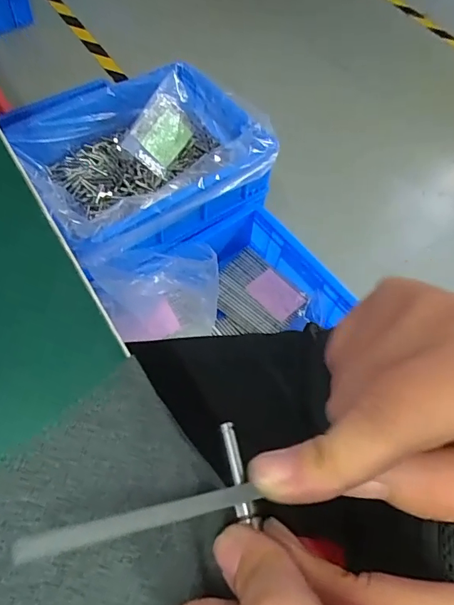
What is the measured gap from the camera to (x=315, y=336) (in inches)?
16.97

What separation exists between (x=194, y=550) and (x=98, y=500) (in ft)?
0.101

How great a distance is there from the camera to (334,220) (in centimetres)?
151.9

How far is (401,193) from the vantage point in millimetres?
1343

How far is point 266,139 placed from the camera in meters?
0.792

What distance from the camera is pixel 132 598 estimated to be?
13.0cm

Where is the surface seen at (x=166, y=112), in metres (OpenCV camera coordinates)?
(-0.107, -0.334, 0.834)

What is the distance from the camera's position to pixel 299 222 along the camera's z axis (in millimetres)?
1587

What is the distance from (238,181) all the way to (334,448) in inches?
27.09

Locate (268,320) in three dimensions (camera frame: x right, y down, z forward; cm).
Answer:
(7.4, 3.1, 84.8)

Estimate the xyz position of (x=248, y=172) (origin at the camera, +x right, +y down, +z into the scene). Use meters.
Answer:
(0.036, -0.214, 0.783)

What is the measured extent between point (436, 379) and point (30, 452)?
0.119m

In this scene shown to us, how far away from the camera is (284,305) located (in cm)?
85.2

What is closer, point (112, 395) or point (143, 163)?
point (112, 395)

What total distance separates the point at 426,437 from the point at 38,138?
0.815 meters

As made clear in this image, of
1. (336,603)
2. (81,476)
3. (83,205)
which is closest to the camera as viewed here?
(336,603)

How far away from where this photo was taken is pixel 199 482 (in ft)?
0.472

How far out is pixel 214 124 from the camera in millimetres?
880

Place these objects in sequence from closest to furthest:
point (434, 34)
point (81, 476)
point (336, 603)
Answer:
point (336, 603)
point (81, 476)
point (434, 34)

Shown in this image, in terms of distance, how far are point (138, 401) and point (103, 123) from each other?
79.2 centimetres

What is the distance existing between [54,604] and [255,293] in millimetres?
754

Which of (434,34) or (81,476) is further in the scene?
(434,34)
